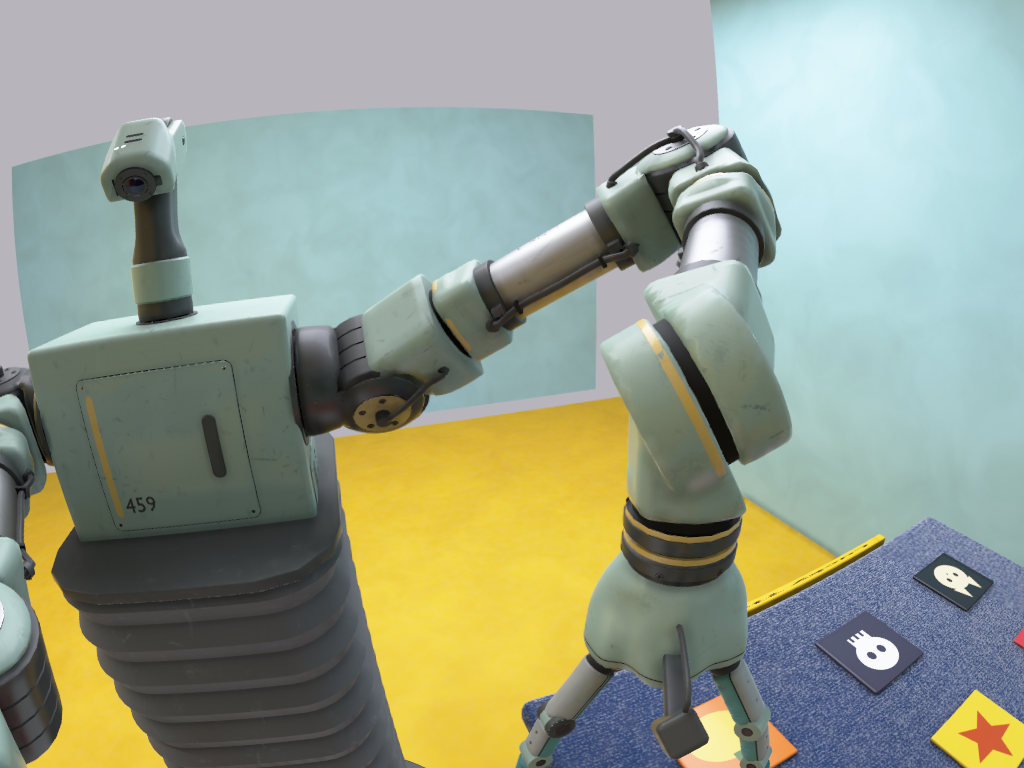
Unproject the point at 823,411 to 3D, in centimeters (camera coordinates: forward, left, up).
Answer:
(212.9, -141.9, -12.5)

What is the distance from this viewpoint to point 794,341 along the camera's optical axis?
2.258 metres

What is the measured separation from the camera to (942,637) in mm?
685

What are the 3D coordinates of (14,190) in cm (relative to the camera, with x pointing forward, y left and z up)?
(259.2, 381.7, 148.5)

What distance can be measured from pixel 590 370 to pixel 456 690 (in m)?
3.404

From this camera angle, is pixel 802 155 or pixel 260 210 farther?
pixel 260 210

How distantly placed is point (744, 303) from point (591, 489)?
2.793m

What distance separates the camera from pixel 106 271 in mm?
3076

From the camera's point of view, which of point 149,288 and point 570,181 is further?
point 570,181

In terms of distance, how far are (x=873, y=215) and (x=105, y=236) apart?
15.272 ft

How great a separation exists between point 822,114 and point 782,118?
9.77 inches

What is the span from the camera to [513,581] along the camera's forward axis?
2144 mm

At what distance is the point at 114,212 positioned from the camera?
2988mm

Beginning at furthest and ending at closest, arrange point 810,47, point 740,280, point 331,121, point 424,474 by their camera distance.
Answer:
point 331,121, point 424,474, point 810,47, point 740,280

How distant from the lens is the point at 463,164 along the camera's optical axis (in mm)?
3802

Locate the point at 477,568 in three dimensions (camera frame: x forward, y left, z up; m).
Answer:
(2.240, 0.152, -0.813)

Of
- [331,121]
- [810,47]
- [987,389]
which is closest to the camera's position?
[987,389]

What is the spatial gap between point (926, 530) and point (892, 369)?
966mm

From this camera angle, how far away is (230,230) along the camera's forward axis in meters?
3.355

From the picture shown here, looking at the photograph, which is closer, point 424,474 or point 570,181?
point 424,474

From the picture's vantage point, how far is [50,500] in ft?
8.522

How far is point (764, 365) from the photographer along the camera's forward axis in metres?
0.184

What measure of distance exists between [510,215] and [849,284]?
272.8 cm
